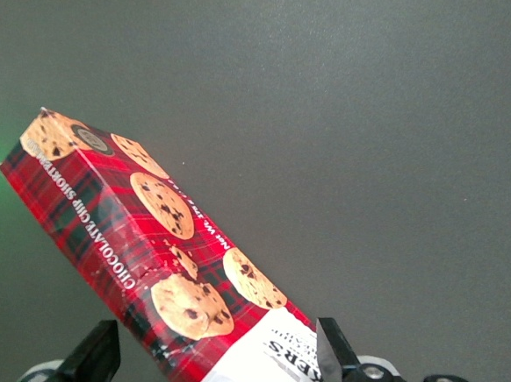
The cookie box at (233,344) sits 5 inches from the camera.
